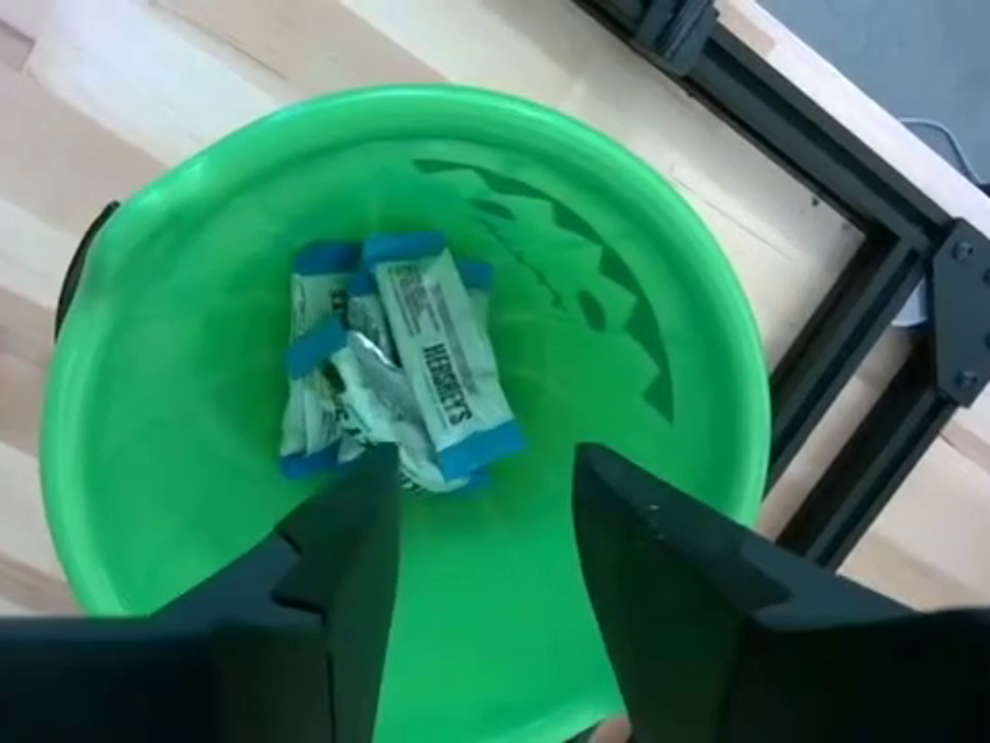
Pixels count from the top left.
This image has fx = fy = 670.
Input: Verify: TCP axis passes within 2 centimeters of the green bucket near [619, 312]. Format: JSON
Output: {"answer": false}
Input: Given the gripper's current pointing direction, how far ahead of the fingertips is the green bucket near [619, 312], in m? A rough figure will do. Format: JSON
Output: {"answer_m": 0.09}
